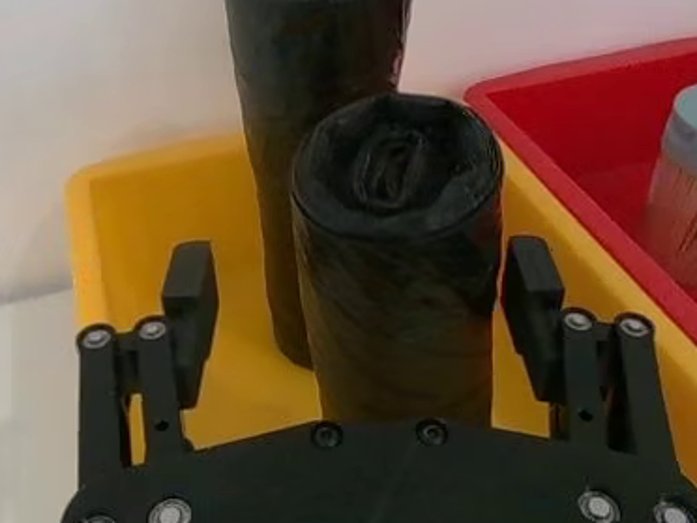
Depth to the point at (536, 102), please. Reply in plain English.
It's 360 mm away.
is the plain roll at (313, 23) nearer to camera compared to the point at (59, 115)
True or false?
true
Give the 3D distance separating the plain roll at (313, 23) and the point at (59, 115). Reply in plain English.
About 156 mm.
Which one's further back, the point at (270, 400) or the point at (694, 66)? Reply in plain English.
The point at (694, 66) is the more distant one.
I'd like the distance from the camera to the point at (370, 8). Reply in plain English.
Its depth is about 209 mm.
Based on this photo, what's the distance between the point at (694, 66) and the point at (255, 287)? Reply in plain English.
roughly 254 mm
